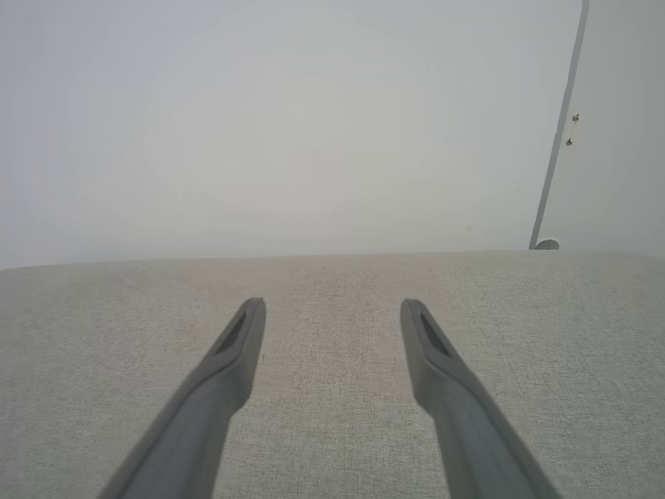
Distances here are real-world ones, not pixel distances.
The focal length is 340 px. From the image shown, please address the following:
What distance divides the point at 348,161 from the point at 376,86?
0.119 metres

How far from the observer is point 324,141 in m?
0.549

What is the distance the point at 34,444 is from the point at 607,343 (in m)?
0.455

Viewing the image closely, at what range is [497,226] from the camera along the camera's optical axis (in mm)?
594

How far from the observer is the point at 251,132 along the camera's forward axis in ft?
1.807

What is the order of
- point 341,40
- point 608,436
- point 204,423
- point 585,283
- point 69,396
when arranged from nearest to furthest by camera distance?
point 204,423 < point 608,436 < point 69,396 < point 585,283 < point 341,40

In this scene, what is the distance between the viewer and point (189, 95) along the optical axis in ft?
1.744

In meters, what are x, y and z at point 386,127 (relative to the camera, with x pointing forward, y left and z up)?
(0.530, -0.083, 0.187)

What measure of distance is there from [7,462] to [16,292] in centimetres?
31.1

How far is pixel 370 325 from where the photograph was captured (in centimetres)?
31.8

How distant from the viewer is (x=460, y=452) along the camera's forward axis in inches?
2.59

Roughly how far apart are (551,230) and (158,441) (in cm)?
73.0

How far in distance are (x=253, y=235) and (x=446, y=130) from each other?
1.226 feet

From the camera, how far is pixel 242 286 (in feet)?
1.302

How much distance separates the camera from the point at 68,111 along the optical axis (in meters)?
0.559

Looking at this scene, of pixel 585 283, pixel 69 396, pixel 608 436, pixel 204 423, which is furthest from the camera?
pixel 585 283

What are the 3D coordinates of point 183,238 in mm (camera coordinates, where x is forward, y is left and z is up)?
(656, 285, 22)

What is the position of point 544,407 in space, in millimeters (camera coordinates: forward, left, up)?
(235, -146, -109)

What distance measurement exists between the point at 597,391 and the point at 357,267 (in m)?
0.249

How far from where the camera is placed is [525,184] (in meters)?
0.554

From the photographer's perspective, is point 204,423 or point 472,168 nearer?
point 204,423

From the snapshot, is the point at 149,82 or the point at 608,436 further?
the point at 149,82

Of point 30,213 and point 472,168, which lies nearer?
point 472,168
